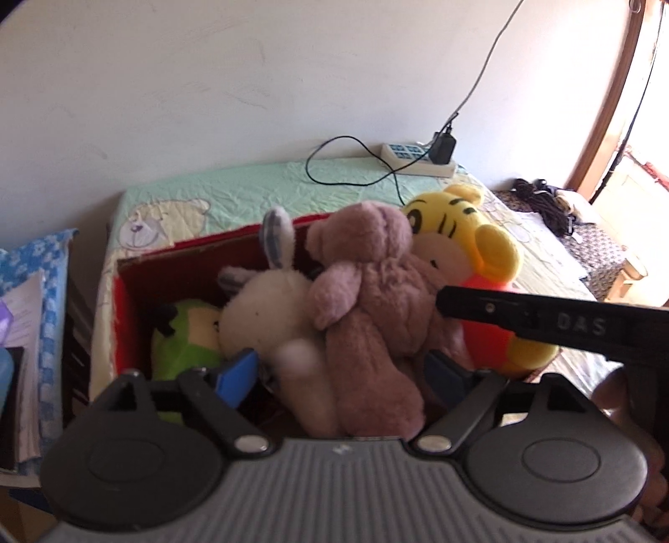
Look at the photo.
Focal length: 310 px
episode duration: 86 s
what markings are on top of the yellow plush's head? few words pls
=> dark stripes
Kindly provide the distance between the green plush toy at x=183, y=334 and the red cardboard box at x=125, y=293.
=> Around 0.061 meters.
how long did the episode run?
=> The episode ran for 86 s.
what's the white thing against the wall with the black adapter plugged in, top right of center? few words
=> a power strip
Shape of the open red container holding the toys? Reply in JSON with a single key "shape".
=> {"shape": "rectangular"}
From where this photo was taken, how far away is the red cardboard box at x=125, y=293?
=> Around 0.190 meters.
